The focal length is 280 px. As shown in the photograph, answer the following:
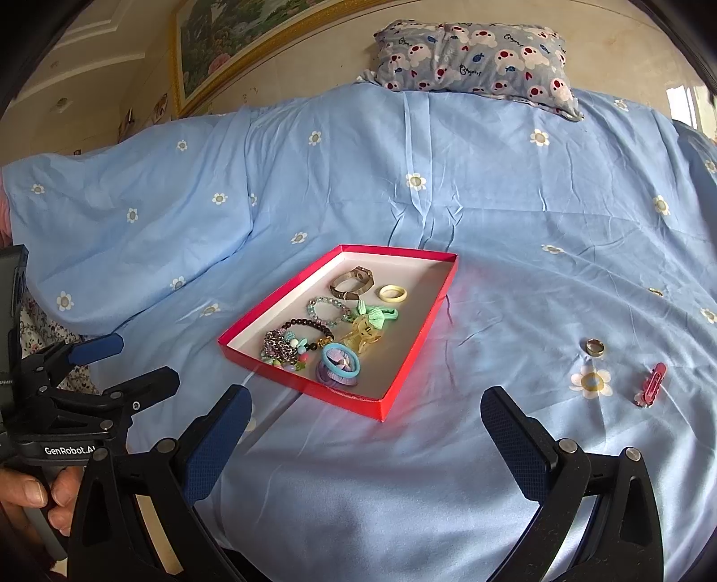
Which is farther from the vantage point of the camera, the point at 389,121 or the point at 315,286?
the point at 389,121

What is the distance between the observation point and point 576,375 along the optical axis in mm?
191

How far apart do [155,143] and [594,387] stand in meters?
1.173

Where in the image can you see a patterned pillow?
(474,56)

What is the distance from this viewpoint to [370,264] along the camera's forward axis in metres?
0.456

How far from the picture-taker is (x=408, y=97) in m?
0.540

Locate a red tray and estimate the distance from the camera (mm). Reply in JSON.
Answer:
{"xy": [413, 352], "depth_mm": 242}

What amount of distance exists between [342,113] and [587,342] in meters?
0.729

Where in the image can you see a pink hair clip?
(650,384)

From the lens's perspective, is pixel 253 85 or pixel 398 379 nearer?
pixel 398 379

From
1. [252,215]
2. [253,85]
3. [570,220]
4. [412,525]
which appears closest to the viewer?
[412,525]

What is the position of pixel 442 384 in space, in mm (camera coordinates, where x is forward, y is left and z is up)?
(223, -67, -66)

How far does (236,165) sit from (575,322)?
0.994m

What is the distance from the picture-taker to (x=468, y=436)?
170 millimetres

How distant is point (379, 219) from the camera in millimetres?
601

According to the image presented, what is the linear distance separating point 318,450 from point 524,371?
18.7 cm

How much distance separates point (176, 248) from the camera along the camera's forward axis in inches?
24.19

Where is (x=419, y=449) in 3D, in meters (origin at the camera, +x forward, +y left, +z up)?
(0.172, -0.039, -0.099)

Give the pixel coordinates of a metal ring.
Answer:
(596, 346)

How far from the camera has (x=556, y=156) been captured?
0.428 metres

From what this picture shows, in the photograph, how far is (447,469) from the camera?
0.496 feet
